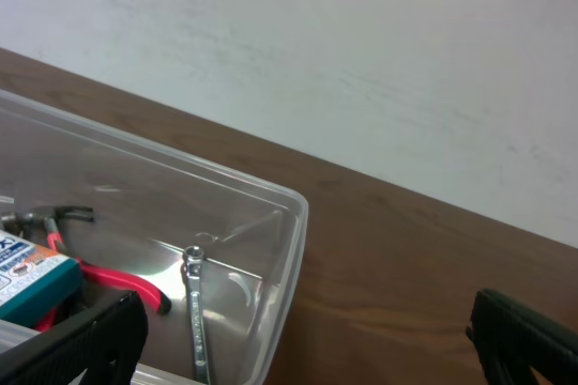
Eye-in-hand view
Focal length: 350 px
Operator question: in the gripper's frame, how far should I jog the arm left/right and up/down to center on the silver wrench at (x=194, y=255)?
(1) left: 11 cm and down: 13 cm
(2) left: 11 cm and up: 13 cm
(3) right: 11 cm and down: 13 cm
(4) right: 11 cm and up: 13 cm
(1) left: 11 cm and down: 13 cm
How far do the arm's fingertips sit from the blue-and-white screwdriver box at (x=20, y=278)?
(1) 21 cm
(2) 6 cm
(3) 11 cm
(1) 21 cm
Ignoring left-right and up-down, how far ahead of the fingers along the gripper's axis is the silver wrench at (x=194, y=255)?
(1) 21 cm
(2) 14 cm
(1) 21 cm
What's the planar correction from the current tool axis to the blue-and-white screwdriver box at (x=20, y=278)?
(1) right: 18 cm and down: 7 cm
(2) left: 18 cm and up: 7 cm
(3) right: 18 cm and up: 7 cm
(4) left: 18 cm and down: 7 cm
(4) left: 18 cm and down: 7 cm
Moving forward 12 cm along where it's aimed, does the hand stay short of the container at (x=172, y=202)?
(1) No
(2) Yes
(2) Yes
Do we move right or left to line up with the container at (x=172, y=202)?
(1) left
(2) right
(1) left
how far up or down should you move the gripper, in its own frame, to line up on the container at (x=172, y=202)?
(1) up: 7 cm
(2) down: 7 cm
(2) down: 7 cm
